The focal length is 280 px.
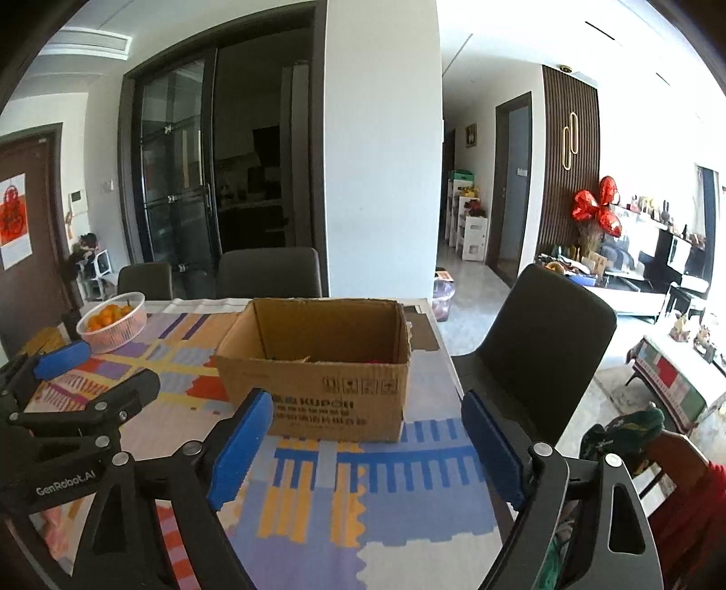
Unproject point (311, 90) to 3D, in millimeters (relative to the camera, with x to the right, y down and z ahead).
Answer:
(-287, -1148, 1085)

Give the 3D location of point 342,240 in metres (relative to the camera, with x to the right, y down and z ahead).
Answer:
(-0.132, -0.384, 1.449)

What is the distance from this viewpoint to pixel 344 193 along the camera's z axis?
1331mm

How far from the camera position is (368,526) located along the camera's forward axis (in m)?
0.25

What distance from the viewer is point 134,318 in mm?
566

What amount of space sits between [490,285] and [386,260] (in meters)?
1.80

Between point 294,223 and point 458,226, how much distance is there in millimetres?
2686

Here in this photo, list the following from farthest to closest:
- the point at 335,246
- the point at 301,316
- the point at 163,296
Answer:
1. the point at 335,246
2. the point at 163,296
3. the point at 301,316

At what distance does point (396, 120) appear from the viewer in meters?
1.14

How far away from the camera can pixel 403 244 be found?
4.790ft

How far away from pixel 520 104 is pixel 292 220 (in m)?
2.66

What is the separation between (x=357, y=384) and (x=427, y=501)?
0.570 feet

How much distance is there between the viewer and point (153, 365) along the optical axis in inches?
19.05

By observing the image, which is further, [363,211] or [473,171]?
[473,171]

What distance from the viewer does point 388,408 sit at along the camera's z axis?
1.043ft

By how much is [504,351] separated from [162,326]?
39.47 inches

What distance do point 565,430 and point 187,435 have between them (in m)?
1.59

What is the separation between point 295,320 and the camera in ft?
1.41

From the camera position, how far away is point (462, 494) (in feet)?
0.92

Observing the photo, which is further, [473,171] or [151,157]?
[473,171]

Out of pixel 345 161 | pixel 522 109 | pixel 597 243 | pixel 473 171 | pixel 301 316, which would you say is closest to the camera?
pixel 301 316

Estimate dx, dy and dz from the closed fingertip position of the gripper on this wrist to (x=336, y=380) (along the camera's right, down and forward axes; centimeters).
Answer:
(-3.4, 3.7, 16.8)

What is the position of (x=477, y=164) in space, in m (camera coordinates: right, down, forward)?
(1.563, -2.099, 3.362)

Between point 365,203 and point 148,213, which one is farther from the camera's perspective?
point 148,213

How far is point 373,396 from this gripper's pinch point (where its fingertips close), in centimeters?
18.8

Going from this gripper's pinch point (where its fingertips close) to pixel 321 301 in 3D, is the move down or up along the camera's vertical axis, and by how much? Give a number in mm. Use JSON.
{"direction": "up", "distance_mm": 54}

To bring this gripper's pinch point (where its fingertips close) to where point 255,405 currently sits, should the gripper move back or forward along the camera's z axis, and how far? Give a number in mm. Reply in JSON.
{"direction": "back", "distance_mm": 29}
